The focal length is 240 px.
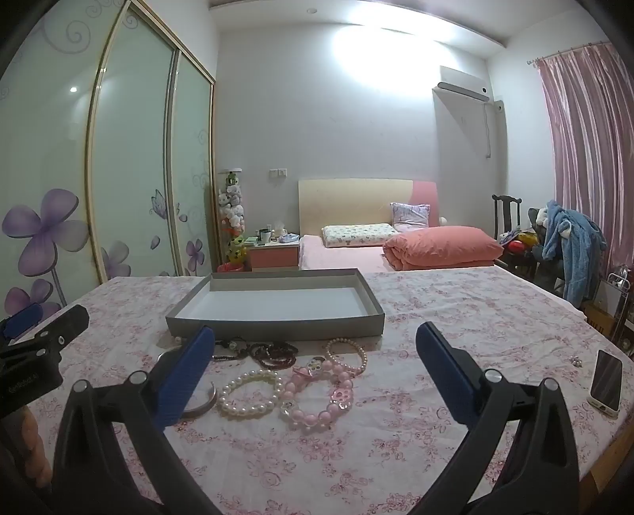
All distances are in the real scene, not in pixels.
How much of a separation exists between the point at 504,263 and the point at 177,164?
297.9 cm

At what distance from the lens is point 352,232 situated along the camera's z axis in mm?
2121

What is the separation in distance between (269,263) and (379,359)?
197.7 centimetres

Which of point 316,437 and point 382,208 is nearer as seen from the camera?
point 316,437

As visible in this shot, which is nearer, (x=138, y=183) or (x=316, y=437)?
(x=316, y=437)

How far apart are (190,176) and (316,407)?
2079mm

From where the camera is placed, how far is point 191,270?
1819 mm

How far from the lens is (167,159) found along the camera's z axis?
1395mm

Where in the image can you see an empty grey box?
[277,319]

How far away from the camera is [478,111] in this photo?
2172mm

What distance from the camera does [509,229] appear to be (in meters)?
2.059

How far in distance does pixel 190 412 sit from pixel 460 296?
489mm

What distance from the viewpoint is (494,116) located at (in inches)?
85.97

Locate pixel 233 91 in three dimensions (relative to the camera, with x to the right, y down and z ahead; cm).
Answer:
(-88.3, -178.6, 205.1)

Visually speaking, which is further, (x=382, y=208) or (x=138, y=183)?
(x=382, y=208)

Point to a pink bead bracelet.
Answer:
[317, 390]

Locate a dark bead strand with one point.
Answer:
(270, 353)

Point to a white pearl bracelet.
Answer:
(249, 392)

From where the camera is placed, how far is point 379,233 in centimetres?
204.5

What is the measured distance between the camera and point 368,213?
7.801ft

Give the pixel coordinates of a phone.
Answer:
(606, 382)

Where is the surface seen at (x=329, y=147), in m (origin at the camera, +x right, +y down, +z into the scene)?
(0.135, -1.114, 2.279)

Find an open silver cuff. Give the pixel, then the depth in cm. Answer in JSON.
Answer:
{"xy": [201, 409], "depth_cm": 19.3}
